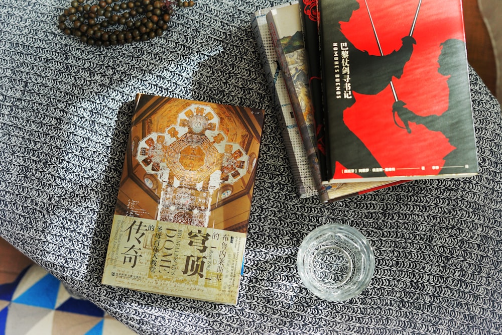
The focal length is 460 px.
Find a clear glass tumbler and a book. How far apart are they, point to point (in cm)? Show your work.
Clear glass tumbler: at (336, 261), depth: about 47.6 cm
Book: at (185, 199), depth: about 48.2 cm
Gap in the image plane: about 17.0 cm
Depth gap = 48.2 - 47.6 = 0.6 cm
Total distance = sqrt(gap in the image plane^2 + depth gap^2) = sqrt(17.0^2 + 0.6^2) = 17.0 cm
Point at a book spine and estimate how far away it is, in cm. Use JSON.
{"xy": [298, 110], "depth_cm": 46.3}
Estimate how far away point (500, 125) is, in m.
0.48
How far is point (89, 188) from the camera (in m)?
0.49
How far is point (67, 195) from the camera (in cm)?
49.2
